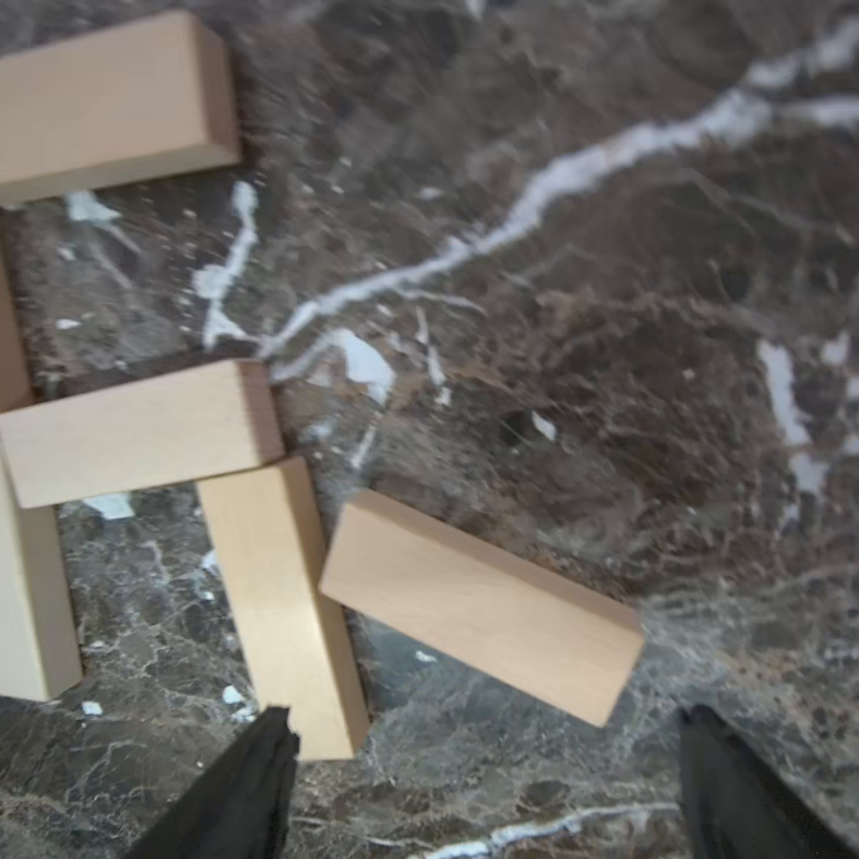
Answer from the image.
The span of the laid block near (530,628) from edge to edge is 3.2 cm.
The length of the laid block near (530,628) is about 8.9 cm.
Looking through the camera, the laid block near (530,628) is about 13.9 cm away.
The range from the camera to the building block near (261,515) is 14.8 cm.
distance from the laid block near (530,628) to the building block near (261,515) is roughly 8.4 cm
